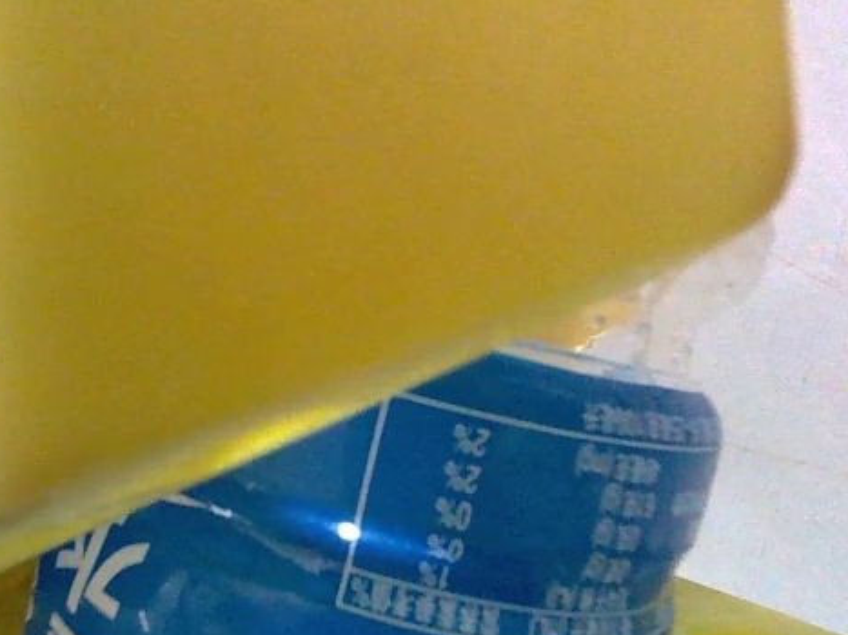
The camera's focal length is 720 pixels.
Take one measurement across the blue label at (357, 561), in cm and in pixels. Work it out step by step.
Real size ≈ 5.4 cm
Edge pixels: (42, 561), (678, 561)
Size in pixels = 678 − 42 = 636 px
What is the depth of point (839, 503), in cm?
15.2
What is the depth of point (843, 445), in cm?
15.4
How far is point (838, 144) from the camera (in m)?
0.17
